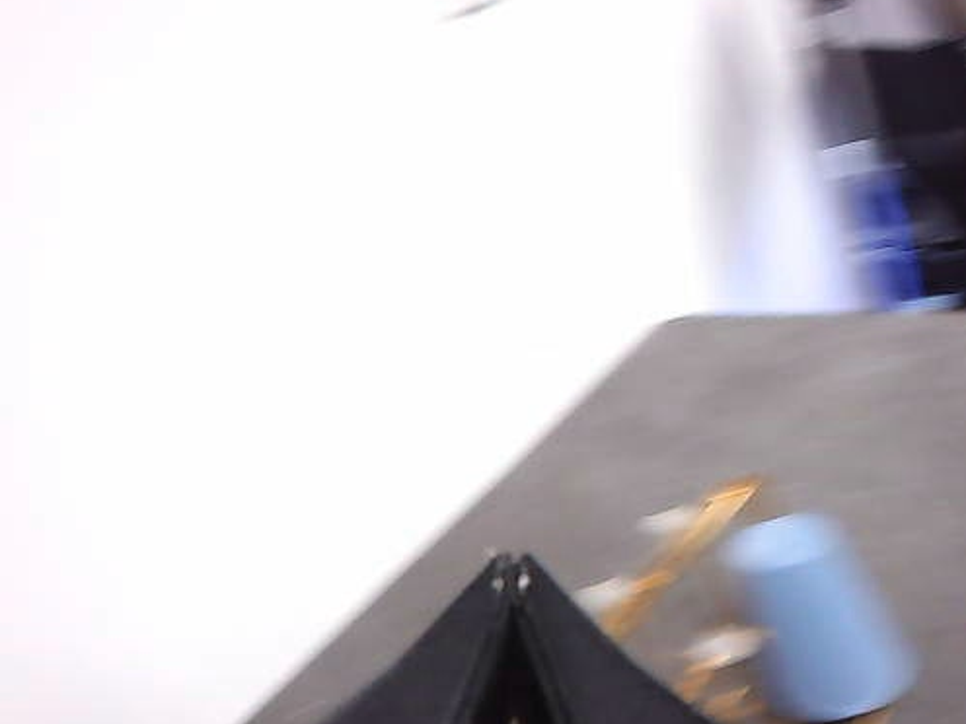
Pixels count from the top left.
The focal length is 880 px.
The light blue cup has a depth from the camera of 54 centimeters.
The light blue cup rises 15 centimeters from the work surface.
